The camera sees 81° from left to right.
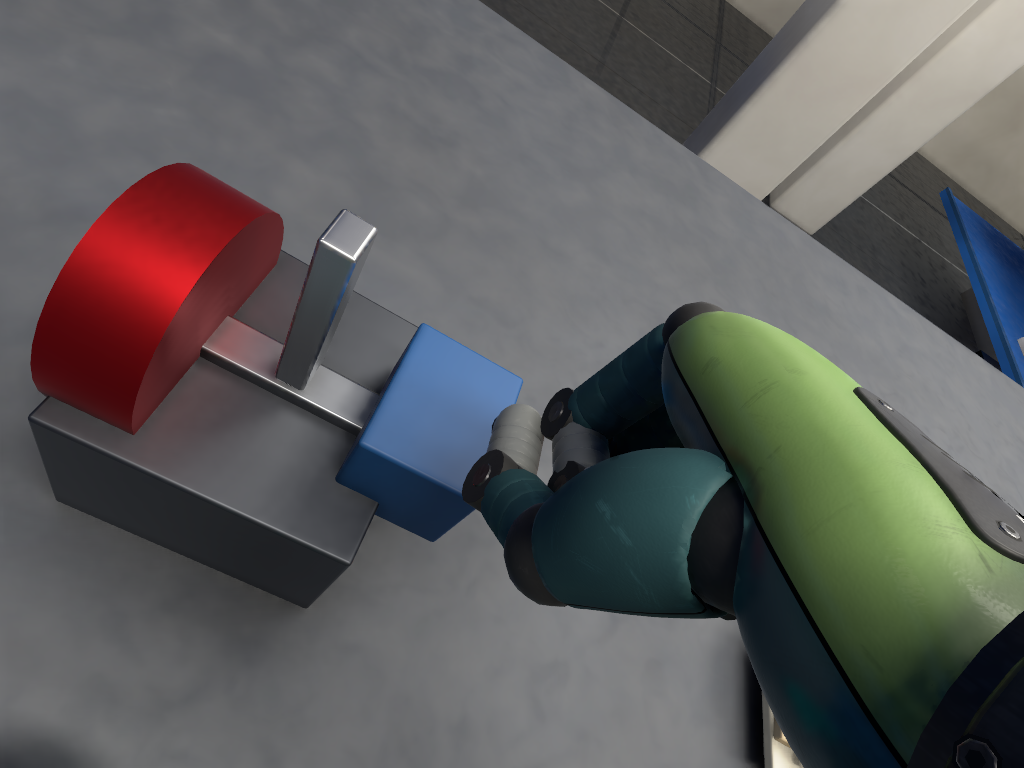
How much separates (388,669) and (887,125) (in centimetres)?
282.1

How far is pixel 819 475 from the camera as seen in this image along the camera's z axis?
8.4 centimetres

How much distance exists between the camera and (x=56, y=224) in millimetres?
349

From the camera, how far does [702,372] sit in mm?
114

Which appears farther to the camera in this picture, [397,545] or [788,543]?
[397,545]

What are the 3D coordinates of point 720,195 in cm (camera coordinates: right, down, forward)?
(26.7, -24.2, 76.8)

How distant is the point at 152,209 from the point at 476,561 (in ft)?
0.836

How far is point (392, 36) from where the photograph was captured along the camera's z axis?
601 mm

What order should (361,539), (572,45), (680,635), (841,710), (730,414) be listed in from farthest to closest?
(572,45), (680,635), (361,539), (730,414), (841,710)

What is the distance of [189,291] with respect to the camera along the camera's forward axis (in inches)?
8.05

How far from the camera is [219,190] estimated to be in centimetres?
23.1

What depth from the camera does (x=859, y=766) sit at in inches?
2.57

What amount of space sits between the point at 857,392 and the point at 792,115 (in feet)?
6.231

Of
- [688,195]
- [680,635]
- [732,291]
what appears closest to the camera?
[680,635]

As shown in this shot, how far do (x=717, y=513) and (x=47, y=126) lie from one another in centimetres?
46.8

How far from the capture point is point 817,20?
1.521 metres

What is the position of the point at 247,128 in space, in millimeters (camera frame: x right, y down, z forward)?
(-200, -193, 453)

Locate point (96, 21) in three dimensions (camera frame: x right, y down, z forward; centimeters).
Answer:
(-30.3, -26.4, 43.6)

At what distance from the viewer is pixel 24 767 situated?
23.7 cm

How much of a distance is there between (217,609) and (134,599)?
0.119 feet

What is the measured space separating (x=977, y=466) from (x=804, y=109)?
1.296 m

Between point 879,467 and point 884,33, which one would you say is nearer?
point 879,467
